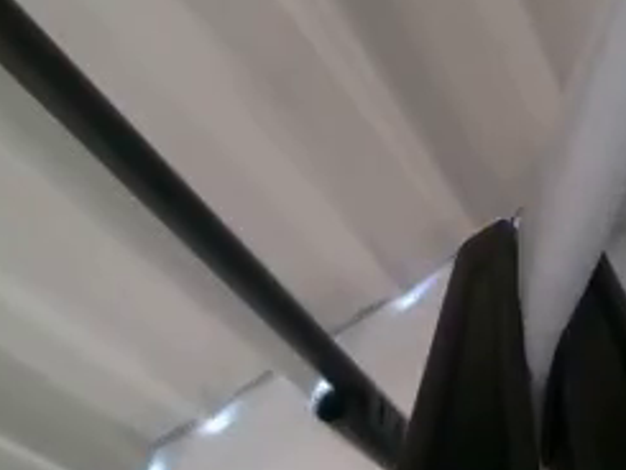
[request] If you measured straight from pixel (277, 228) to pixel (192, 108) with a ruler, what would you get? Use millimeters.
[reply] 251
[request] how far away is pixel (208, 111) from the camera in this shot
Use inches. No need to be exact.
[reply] 46
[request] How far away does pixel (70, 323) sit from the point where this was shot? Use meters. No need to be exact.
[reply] 1.34
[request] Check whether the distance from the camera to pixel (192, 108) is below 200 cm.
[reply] Yes
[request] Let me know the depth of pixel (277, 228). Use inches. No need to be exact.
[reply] 52
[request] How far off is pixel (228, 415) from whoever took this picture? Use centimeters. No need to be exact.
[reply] 156
